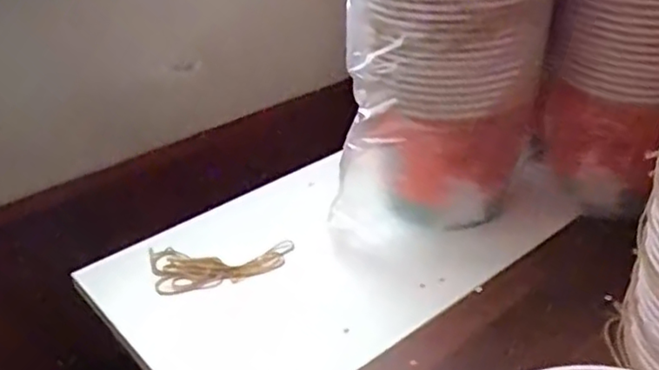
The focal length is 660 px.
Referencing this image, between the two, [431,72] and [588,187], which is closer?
[431,72]

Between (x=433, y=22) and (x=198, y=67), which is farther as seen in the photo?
(x=198, y=67)

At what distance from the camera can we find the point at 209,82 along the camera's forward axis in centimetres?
113.2

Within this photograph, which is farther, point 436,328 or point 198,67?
point 198,67

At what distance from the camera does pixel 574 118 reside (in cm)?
62.3

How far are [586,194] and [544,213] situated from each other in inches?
1.74

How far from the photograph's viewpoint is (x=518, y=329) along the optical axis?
1.787 feet

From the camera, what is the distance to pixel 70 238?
36.11 inches

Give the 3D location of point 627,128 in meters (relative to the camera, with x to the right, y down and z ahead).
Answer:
(0.284, -0.054, 0.626)

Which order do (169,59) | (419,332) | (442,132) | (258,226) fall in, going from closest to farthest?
(419,332) → (442,132) → (258,226) → (169,59)

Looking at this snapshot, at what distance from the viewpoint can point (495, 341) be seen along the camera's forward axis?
0.536 m

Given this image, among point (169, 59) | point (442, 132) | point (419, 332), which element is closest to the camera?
point (419, 332)

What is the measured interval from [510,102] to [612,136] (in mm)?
113

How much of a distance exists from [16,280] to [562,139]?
27.75 inches

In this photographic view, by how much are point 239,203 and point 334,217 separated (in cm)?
13.5

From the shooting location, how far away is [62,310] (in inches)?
37.45

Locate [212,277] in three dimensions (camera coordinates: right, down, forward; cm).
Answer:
(-11.1, 8.8, 62.2)

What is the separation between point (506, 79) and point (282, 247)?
10.64 inches

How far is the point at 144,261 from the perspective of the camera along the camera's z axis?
2.128ft

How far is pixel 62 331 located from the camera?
0.966 m

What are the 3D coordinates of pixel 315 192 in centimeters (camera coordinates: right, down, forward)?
(-1.6, 0.8, 74.6)

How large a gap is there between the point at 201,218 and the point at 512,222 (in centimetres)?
33.0

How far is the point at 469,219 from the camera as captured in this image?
0.646 metres
